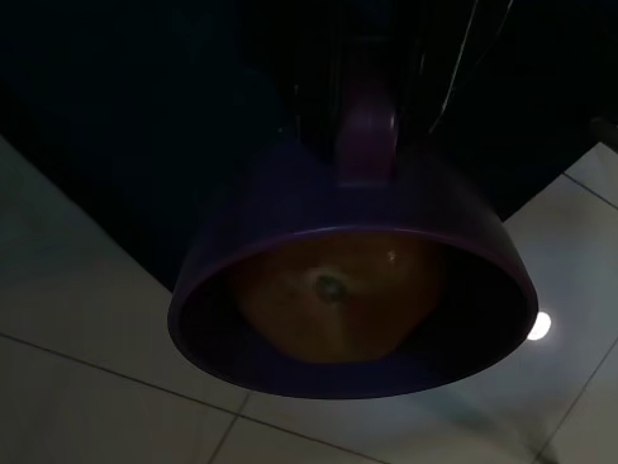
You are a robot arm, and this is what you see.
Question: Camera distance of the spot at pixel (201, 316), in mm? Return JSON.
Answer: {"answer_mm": 133}

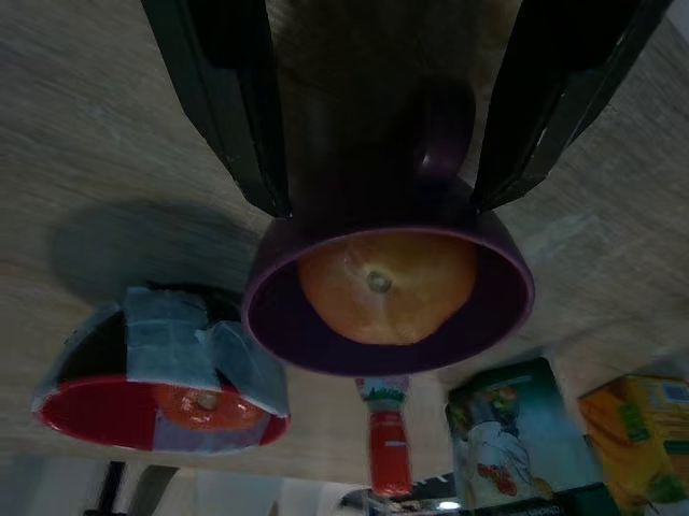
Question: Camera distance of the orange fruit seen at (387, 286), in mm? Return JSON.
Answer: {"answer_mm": 137}

